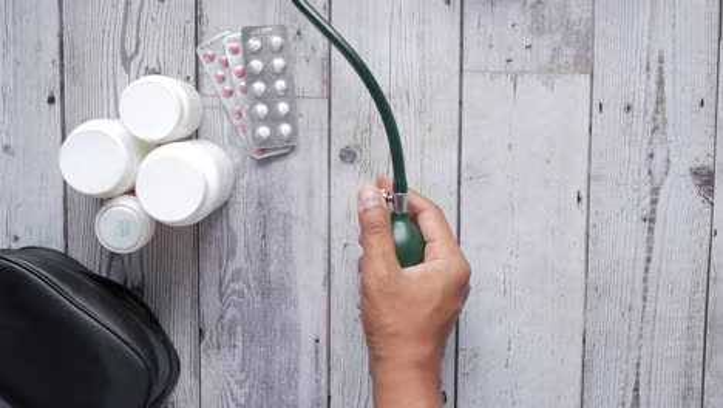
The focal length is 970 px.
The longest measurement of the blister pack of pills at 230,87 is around 4 inches.
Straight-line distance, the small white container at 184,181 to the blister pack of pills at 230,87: 4 inches.
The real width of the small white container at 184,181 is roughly 2 inches.
